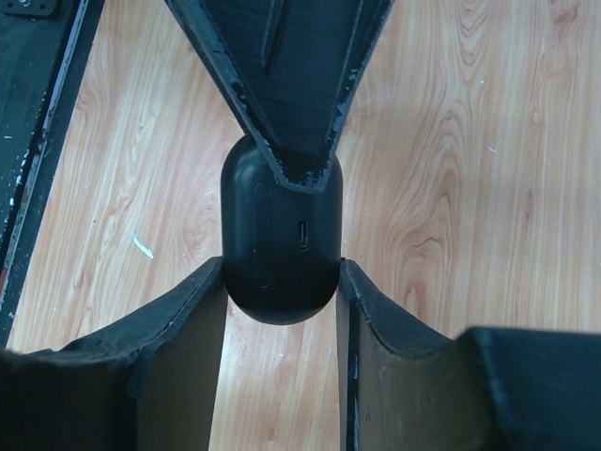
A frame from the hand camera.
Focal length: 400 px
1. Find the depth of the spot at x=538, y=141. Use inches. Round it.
14 in.
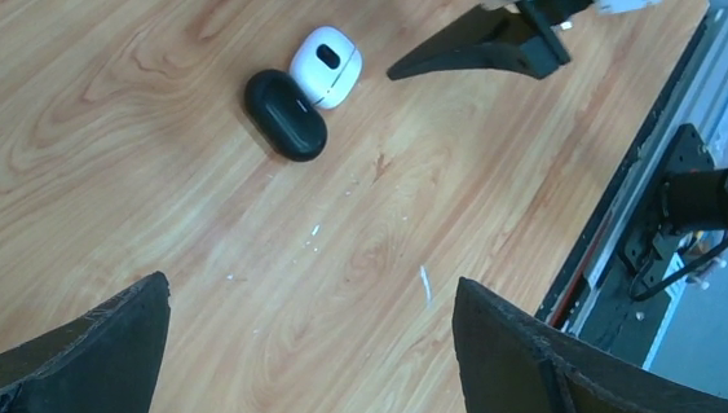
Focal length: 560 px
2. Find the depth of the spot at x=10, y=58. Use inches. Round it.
12 in.
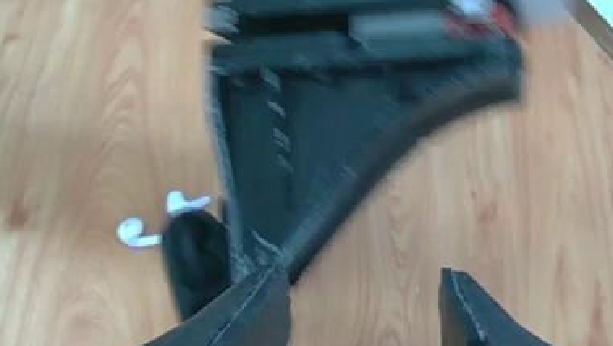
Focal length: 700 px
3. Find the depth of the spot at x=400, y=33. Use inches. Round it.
9 in.
